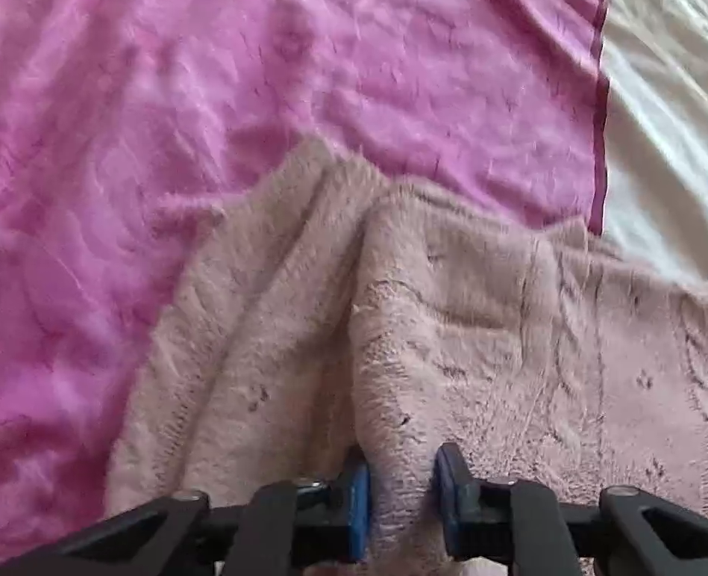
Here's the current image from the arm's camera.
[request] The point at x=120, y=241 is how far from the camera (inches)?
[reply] around 8.6 inches
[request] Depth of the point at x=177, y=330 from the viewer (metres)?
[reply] around 0.186 metres
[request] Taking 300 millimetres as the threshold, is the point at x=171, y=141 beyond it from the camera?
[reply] no
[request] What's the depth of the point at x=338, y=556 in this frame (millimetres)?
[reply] around 92 millimetres
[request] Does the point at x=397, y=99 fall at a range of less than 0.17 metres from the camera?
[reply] no
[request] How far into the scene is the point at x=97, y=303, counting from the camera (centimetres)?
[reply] around 20.5 centimetres
